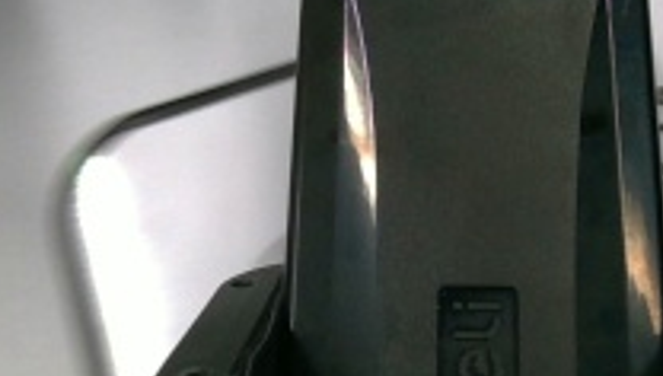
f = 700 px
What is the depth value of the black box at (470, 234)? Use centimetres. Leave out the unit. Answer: 7.9
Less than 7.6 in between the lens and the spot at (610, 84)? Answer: Yes.
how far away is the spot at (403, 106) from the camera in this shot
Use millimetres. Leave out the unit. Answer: 86
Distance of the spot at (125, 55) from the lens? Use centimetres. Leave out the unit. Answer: 13.8
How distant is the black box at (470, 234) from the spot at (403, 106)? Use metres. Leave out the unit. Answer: 0.018
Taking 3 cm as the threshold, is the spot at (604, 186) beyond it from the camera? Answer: Yes.
